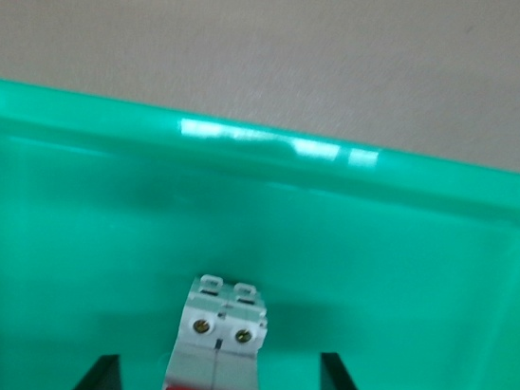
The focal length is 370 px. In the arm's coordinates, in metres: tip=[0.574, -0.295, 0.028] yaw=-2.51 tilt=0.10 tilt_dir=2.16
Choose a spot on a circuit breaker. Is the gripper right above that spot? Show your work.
Circuit breaker: pixel (215, 379)
Going straight down, the gripper lands at: (220, 362)
Offset right in the image ≈ 0.000 m
Offset up in the image ≈ 0.011 m (measured in the arm's xy plane; from this camera angle, the point appears below the landing spot)
Image right, in the arm's axes = (cos(yaw), sin(yaw)) = (cos(-2.51), sin(-2.51)) = (-0.807, -0.590)
Image up, in the arm's axes = (-sin(yaw), cos(yaw)) = (0.590, -0.807)
Move = offset right × image right + offset up × image up = 0.000 × (-0.807, -0.590) + 0.011 × (0.590, -0.807) = (0.006, -0.009) m
New position = tip + move = (0.574, -0.295) + (0.006, -0.009) = (0.580, -0.304) m
Length of the move = √(0.006² + (-0.009)²) = 0.011 m
Lined up (within 0.02 m)? 0.011 < 0.02, so yes
